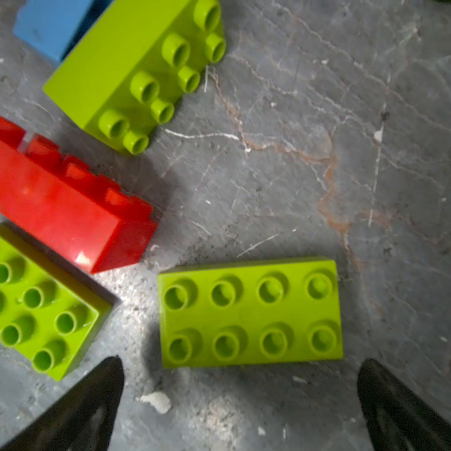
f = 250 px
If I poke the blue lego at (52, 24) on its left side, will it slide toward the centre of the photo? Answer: yes
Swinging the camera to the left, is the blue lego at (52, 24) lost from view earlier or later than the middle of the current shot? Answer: later
